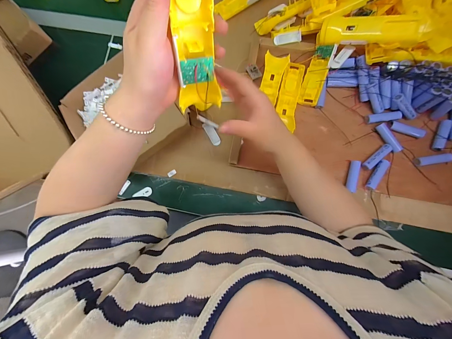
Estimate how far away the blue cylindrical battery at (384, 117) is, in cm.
44.0
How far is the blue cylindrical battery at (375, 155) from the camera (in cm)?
43.0
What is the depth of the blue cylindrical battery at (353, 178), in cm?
43.0
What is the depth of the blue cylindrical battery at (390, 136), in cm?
43.6
